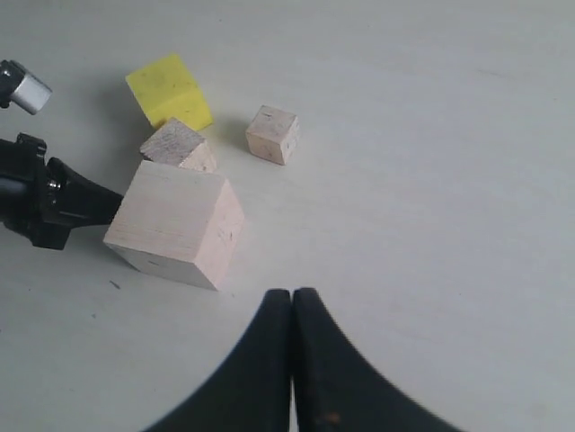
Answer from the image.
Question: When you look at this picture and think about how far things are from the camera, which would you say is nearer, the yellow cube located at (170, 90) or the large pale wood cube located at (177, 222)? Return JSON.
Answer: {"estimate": "large pale wood cube"}

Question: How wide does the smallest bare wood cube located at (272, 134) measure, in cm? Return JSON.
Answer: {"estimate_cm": 5.3}

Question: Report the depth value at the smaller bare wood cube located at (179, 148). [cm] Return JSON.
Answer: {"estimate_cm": 41.9}

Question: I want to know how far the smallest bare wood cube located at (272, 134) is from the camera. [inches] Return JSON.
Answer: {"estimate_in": 17.2}

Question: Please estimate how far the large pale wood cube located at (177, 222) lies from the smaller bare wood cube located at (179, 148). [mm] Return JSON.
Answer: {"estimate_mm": 93}

